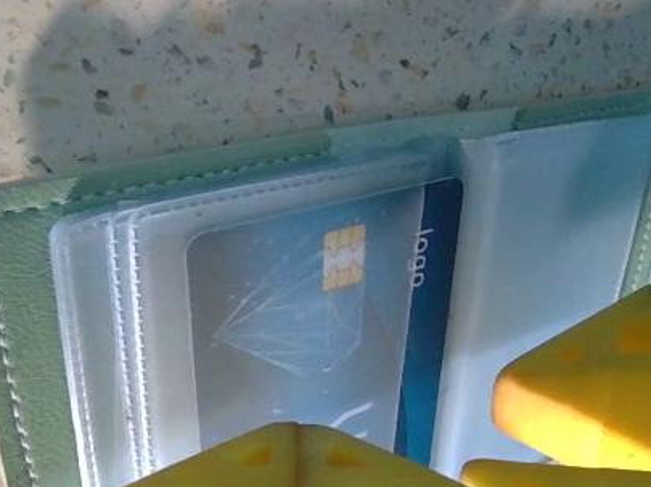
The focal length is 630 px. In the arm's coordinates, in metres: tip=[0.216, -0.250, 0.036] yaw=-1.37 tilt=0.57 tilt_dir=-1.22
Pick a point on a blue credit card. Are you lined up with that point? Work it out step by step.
Blue credit card: at (444, 195)
Where the gripper would land: (238, 392)
Offset right in the image ~ 0.043 m
Offset up in the image ~ 0.028 m
Image right, in the arm's axes = (cos(yaw), sin(yaw)) = (cos(-1.37), sin(-1.37)) = (0.199, -0.980)
Image up, in the arm's axes = (-sin(yaw), cos(yaw)) = (0.980, 0.199)
Move = offset right * image right + offset up * image up = 0.043 * (0.199, -0.980) + 0.028 * (0.980, 0.199) = (0.036, -0.037) m
New position = tip + move = (0.216, -0.250) + (0.036, -0.037) = (0.252, -0.287) m
Length of the move = sqrt(0.036**2 + (-0.037)**2) = 0.052 m
Lined up (within 0.02 m)? 0.052 >= 0.02, so no
